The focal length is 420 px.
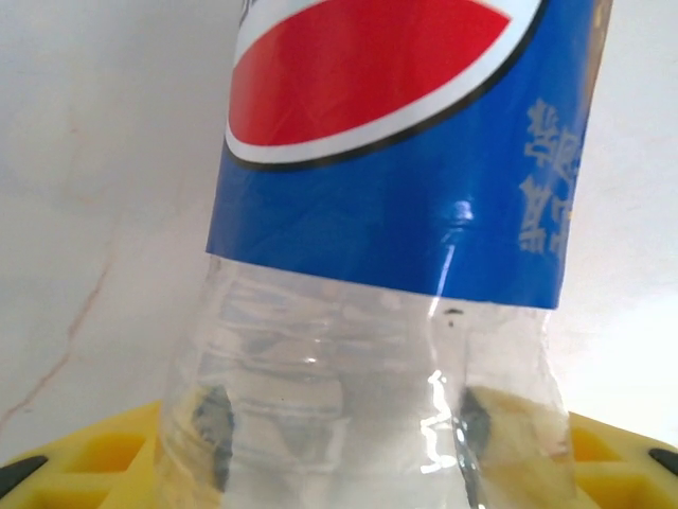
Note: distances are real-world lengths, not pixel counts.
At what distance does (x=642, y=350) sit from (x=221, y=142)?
147mm

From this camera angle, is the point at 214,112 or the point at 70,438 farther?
the point at 214,112

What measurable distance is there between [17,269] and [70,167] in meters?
0.037

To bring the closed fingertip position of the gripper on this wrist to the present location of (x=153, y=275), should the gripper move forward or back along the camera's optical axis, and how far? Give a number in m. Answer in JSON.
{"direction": "forward", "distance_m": 0.039}

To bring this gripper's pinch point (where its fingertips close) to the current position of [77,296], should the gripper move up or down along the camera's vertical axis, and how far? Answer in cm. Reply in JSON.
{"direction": "up", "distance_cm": 2.1}

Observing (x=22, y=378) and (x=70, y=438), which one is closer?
(x=70, y=438)

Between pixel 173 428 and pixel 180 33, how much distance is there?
126mm

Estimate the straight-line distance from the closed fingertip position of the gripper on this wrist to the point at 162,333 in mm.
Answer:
69

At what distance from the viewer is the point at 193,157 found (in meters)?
0.135

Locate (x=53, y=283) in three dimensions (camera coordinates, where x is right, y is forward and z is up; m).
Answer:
(-0.092, 0.133, -0.010)

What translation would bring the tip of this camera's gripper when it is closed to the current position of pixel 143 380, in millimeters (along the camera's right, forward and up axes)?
(-63, 36, -5)

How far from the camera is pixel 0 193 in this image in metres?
0.136

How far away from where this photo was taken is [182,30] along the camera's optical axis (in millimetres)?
139

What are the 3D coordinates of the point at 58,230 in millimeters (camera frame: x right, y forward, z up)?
(-91, 134, 8)

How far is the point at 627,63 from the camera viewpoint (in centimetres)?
13.3

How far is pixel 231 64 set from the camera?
13.7 cm

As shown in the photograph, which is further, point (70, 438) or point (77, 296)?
point (77, 296)

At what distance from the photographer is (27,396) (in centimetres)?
13.1

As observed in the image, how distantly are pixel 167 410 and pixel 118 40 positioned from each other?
0.125 metres

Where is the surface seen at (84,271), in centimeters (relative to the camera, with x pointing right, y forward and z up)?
(-8.2, 13.3, -0.6)

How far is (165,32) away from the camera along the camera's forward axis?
139mm

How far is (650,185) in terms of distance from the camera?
13.0 cm

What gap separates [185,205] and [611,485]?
126mm

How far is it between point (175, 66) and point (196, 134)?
0.025 meters

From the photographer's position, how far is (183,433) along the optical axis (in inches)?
2.79
